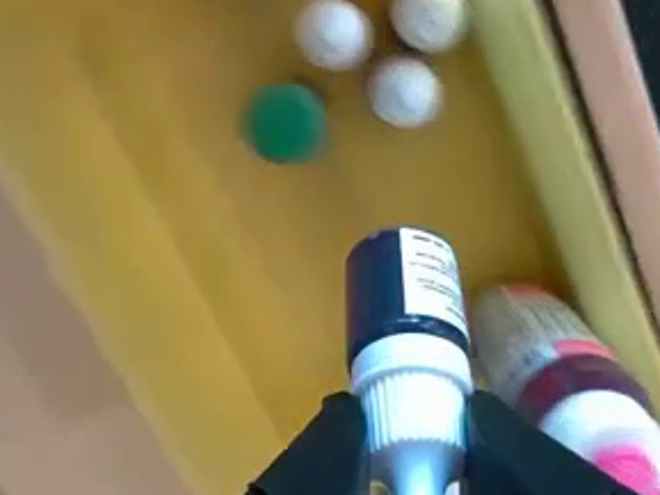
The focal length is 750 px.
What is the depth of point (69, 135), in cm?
23.2
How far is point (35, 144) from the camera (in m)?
0.23
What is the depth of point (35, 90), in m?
0.23
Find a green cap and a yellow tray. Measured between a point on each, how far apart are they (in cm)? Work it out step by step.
Green cap: pixel (286, 110), depth ≈ 16.8 cm
Yellow tray: pixel (103, 58), depth ≈ 22.4 cm
Difference across the image ≈ 6.8 cm
Depth difference = 22.4 - 16.8 = 5.6 cm
Distance = √(difference across the image² + depth difference²) = √(6.8² + 5.6²) = 8.8 cm
